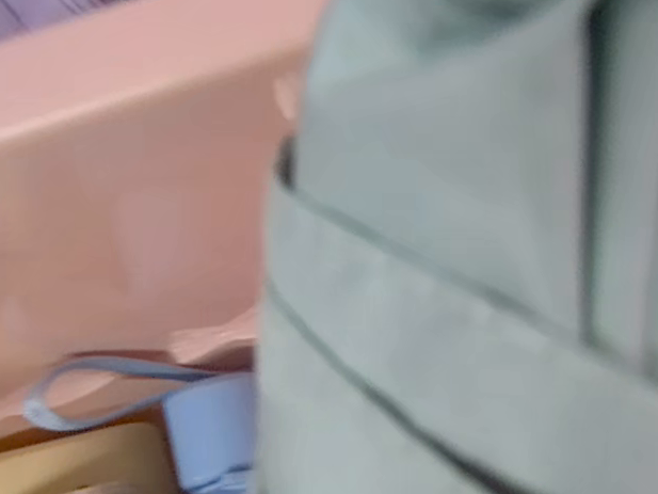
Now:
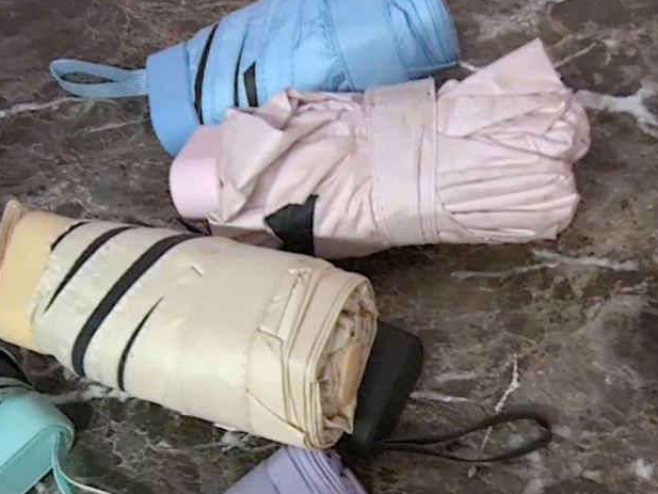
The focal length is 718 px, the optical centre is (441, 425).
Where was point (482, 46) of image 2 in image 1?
out of view
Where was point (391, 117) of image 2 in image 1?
out of view
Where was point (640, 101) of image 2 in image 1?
out of view
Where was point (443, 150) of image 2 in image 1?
out of view
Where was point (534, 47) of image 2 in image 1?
out of view
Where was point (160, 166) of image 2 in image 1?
out of view
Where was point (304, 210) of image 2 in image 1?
out of view
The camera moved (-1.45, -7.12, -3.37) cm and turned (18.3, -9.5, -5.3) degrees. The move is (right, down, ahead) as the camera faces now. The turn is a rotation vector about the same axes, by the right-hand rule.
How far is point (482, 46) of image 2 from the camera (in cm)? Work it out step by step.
In image 1: out of view, so can't triangulate
Depth by eye ≈ 37.1 cm
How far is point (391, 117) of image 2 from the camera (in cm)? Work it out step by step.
In image 1: out of view, so can't triangulate
Depth by eye ≈ 30.1 cm
